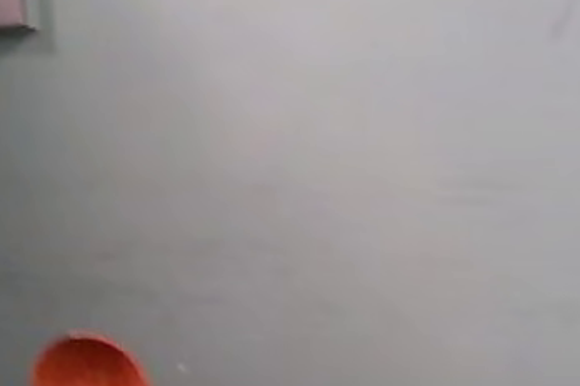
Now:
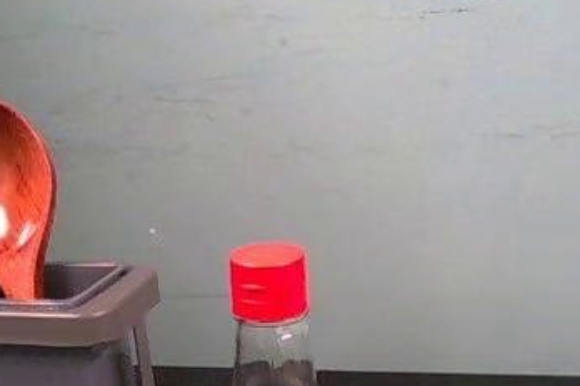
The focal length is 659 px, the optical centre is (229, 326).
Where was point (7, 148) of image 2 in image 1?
[113, 380]
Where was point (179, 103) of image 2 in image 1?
[219, 257]
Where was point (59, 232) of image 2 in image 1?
hidden
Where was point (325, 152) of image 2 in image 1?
[352, 310]
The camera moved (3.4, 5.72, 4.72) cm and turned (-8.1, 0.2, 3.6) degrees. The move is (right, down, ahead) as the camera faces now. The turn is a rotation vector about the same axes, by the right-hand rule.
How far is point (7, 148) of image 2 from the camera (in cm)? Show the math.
In image 1: (113, 380)
Lens distortion: small
Corrected for the turn = (113, 380) rotated by (8.1, -0.2, -3.6) degrees = (112, 294)
Shift in y = 294 - 148 = 146 px
Pixels from centre = 294 - 326 = -32 px
Depth = (focal length * move down - pixels from centre * move ahead) / shift = (659 * 5.72 - (-32) * 4.72) / 146 = (3769.48 - (-151.04)) / 146 = 3920.52 / 146 = 26.9 cm
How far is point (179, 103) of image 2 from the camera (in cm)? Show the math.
In image 1: (219, 257)
Lens distortion: small
Corrected for the turn = (219, 257) rotated by (8.1, -0.2, -3.6) degrees = (209, 162)
Shift in y = 162 - 103 = 59 px
Pixels from centre = 162 - 326 = -164 px
Depth = (focal length * move down - pixels from centre * move ahead) / shift = (659 * 5.72 - (-164) * 4.72) / 59 = (3769.48 - (-774.08)) / 59 = 4543.56 / 59 = 77.0 cm
